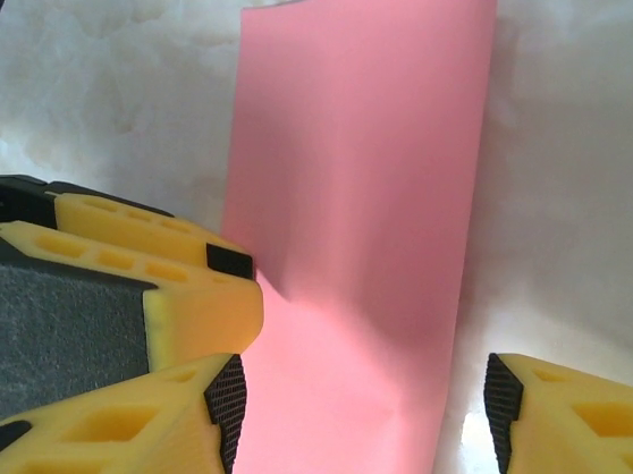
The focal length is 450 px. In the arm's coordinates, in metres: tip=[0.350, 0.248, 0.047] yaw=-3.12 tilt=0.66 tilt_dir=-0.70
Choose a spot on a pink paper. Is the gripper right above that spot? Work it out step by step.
Pink paper: pixel (361, 83)
Going straight down, the gripper lands at: (426, 331)
Offset right in the picture: about -0.020 m
Offset up in the picture: about 0.069 m
Picture right, in the arm's axes = (cos(yaw), sin(yaw)) = (cos(-3.12), sin(-3.12)) = (-1.000, -0.022)
Picture up, in the arm's axes = (-sin(yaw), cos(yaw)) = (0.022, -1.000)
Move = offset right * picture right + offset up * picture up = -0.020 * (-1.000, -0.022) + 0.069 * (0.022, -1.000) = (0.022, -0.069) m
Goal = tip + move = (0.350, 0.248) + (0.022, -0.069) = (0.372, 0.179) m
Distance to move = sqrt(0.022^2 + (-0.069)^2) = 0.072 m
Lined up (within 0.02 m)? 0.072 >= 0.02, so no
